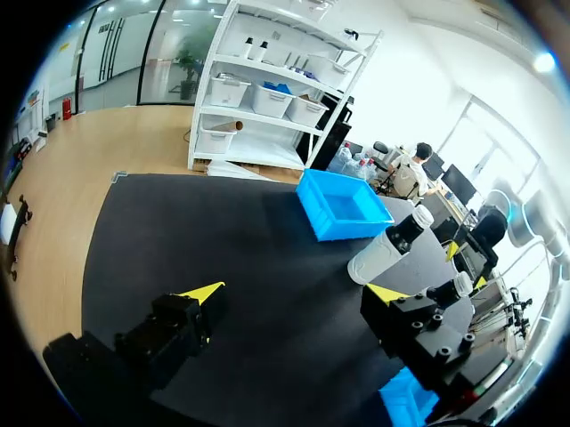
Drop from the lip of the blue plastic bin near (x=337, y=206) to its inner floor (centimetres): 6.7
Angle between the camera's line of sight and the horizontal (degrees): 42
